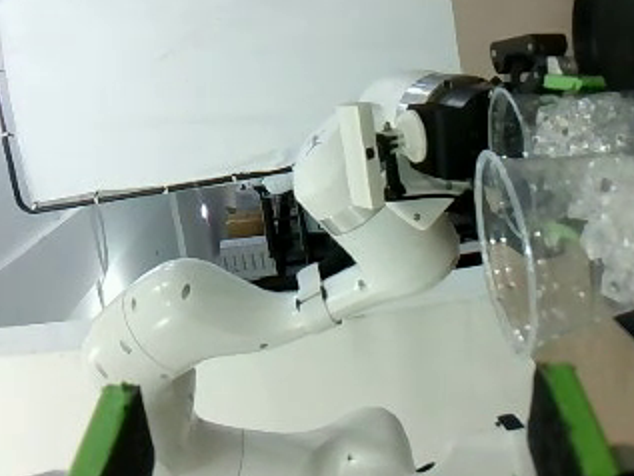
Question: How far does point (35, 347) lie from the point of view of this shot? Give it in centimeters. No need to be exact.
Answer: 203 cm

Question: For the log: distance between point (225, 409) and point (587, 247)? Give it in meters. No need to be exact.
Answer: 1.80 m

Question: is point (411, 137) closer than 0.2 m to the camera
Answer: no

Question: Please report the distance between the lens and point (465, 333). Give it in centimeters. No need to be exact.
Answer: 189 cm

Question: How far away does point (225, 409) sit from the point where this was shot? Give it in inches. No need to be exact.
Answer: 78 in

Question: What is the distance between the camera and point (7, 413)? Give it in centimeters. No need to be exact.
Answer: 203 cm

